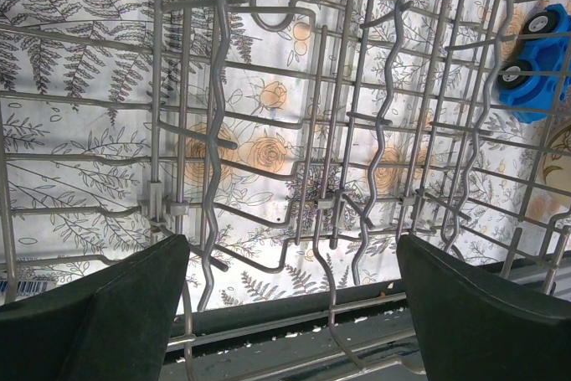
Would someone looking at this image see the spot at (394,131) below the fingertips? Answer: No
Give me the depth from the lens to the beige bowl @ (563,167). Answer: Roughly 36.3 cm
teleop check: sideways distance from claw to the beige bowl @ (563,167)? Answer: Right: 27.0 cm
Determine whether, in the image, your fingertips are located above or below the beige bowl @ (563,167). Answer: Below
